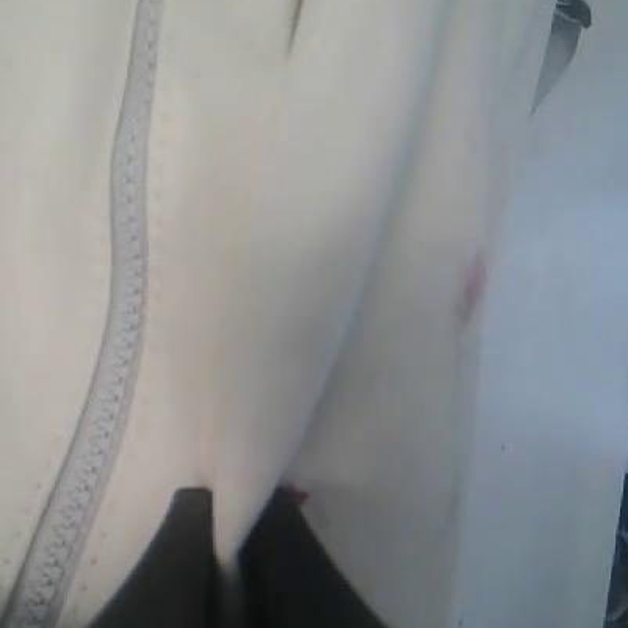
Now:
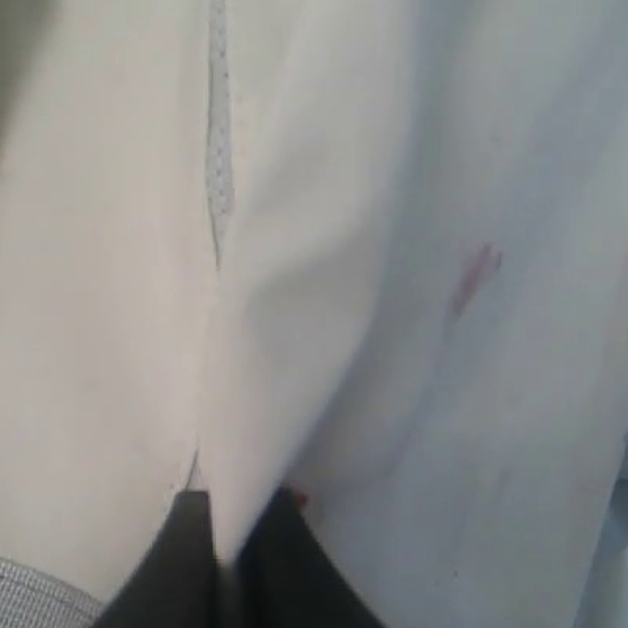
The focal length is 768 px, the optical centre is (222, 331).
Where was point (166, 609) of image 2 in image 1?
on the gripper
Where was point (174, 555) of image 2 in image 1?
on the gripper
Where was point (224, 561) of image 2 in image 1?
on the gripper
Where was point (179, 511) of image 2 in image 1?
on the gripper
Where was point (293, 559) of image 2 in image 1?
on the gripper
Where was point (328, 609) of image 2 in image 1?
on the gripper
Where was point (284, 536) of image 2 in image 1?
on the gripper
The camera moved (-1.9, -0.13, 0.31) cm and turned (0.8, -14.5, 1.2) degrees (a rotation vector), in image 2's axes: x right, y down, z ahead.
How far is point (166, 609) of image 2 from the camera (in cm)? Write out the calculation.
In image 1: it moves with the camera, so can't triangulate
Depth ≈ 8.1 cm
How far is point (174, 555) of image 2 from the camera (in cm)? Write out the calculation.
In image 1: it moves with the camera, so can't triangulate
Depth ≈ 9.2 cm
